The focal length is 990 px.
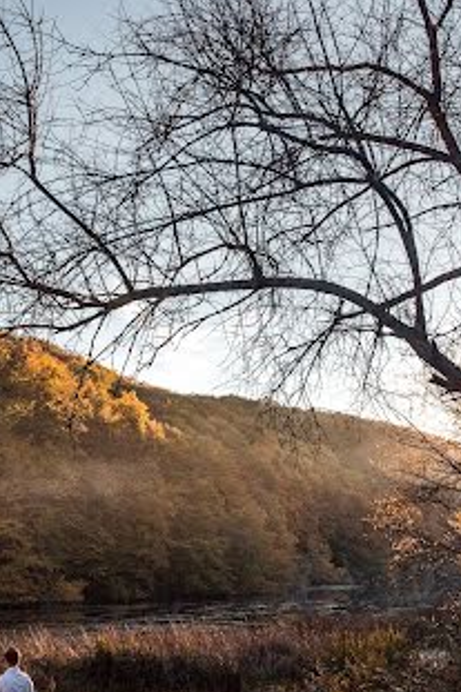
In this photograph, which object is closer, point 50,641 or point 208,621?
point 50,641

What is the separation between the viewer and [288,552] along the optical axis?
56576mm

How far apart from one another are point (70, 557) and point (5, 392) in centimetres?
944

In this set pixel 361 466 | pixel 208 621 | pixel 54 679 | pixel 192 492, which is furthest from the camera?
pixel 361 466

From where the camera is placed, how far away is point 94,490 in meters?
48.8

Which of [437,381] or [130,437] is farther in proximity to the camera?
[130,437]

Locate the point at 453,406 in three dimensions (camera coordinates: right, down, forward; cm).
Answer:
(315, 85, 1419)

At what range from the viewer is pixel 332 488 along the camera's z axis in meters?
71.8

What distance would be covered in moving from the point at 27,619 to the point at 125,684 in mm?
17468

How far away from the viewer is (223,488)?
58360 mm

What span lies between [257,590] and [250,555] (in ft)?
6.28

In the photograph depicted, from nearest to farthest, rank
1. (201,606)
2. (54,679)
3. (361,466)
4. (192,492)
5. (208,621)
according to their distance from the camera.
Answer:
(54,679)
(208,621)
(201,606)
(192,492)
(361,466)

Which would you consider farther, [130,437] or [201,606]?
[130,437]

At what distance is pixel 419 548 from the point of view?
841 inches

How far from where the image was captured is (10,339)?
6.54m

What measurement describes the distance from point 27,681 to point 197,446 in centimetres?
5087

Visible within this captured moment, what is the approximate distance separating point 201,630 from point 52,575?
20.6 m

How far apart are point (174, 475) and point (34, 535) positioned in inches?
553

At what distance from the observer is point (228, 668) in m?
20.9

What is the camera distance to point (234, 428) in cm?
7571

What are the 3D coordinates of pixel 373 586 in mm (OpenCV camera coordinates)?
(7594, 12870, 53620)

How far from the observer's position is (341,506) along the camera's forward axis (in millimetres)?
70871

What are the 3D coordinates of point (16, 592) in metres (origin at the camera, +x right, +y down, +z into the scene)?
(-8.73, 10.08, 40.24)
